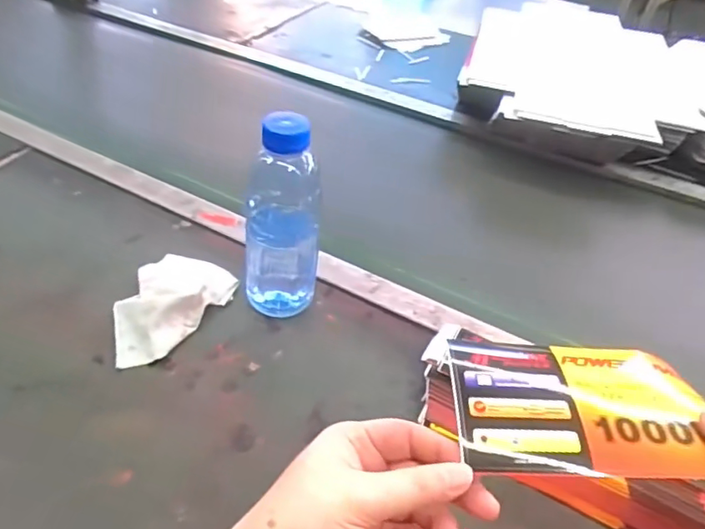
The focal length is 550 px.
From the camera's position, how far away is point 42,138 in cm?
73.4

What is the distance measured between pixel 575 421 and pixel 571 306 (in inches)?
21.90

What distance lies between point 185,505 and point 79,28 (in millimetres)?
1022

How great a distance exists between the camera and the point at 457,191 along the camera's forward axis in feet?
2.832

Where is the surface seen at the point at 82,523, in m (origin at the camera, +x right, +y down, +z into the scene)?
(-0.205, 0.197, 0.402)

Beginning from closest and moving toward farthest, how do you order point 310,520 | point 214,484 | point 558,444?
1. point 310,520
2. point 558,444
3. point 214,484

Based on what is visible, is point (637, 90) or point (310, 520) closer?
point (310, 520)

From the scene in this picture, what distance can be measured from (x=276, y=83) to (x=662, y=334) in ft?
2.298

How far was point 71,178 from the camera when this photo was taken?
0.681 meters

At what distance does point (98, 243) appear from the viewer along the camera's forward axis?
24.03 inches

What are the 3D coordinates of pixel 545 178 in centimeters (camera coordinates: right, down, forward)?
(28.5, -12.9, 84.3)

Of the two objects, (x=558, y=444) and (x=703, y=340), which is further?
(x=703, y=340)

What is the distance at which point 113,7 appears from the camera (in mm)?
1063

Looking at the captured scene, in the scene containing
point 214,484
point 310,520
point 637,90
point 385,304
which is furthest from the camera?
point 637,90

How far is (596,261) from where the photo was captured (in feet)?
2.632

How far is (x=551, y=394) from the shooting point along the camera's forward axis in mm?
305

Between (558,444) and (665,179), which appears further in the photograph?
(665,179)

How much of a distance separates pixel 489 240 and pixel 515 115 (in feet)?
0.611

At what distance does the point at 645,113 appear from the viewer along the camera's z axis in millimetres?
816

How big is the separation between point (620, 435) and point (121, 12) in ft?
3.720

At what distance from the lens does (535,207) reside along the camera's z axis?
0.836 m

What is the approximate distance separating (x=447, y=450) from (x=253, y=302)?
319mm

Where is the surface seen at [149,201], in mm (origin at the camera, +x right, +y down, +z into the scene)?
(-253, -79, 667)
